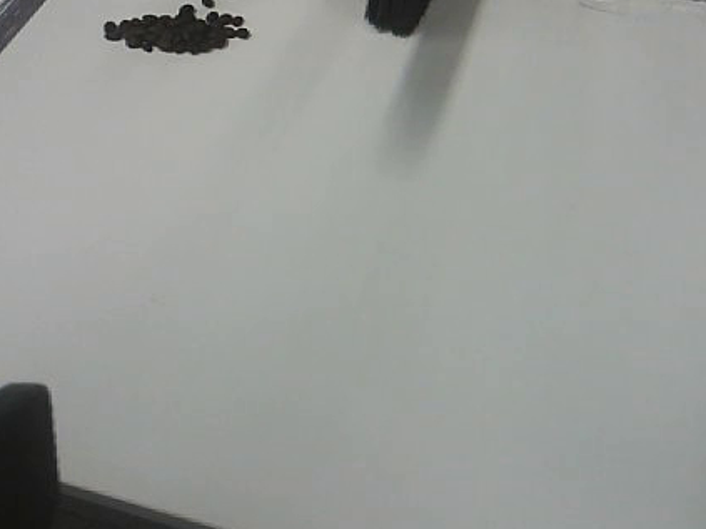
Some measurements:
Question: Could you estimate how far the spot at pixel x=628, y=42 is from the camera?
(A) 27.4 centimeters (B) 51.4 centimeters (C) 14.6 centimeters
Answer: B

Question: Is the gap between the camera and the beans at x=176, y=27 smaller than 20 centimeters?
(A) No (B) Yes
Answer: A

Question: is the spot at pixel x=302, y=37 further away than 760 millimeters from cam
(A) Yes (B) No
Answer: B

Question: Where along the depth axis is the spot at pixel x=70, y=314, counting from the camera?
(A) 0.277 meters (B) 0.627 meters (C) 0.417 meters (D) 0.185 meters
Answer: C

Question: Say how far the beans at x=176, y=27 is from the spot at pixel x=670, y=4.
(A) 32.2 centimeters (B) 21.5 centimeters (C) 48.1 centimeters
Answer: A

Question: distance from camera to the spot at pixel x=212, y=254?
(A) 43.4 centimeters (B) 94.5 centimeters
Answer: A

